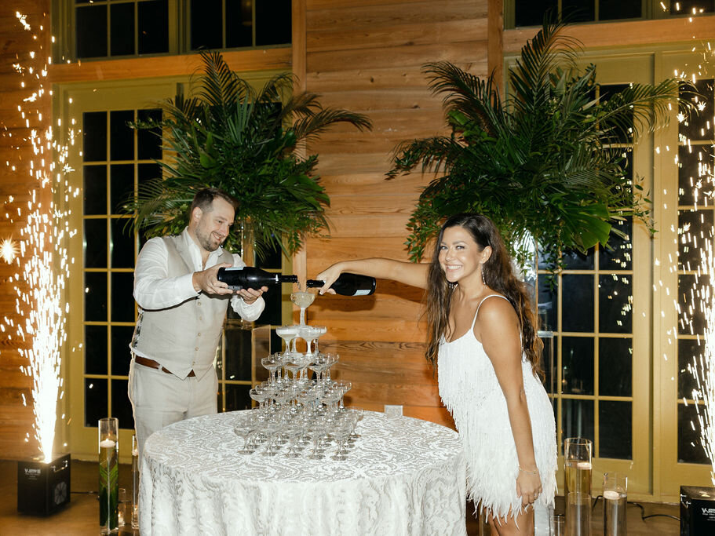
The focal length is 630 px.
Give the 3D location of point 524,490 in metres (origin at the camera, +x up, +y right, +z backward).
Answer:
(-0.75, 0.57, -2.15)

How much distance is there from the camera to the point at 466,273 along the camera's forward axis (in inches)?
92.4

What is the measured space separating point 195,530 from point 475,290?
1.25m

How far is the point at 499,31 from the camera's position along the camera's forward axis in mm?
4083

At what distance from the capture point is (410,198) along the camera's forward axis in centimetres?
415

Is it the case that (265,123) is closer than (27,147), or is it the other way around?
(265,123)

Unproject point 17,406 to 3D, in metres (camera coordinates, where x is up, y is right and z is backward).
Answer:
(-1.06, -2.61, -4.86)

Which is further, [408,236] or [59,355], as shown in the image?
[59,355]

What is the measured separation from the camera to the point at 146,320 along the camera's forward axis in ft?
10.1

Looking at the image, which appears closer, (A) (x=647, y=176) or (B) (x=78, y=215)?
(A) (x=647, y=176)

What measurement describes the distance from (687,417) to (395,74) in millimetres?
2941

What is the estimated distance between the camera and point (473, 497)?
7.54ft

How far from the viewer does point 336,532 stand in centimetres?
179

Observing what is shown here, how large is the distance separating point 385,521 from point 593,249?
298 centimetres

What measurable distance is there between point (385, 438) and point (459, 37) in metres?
2.82

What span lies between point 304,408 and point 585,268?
2.74m

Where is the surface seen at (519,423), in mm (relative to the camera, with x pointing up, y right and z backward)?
(-522, 543, -2129)

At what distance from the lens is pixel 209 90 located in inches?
159

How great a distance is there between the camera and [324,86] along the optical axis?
4.30m

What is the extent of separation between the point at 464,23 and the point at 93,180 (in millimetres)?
3018

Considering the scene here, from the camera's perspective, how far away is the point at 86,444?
195 inches
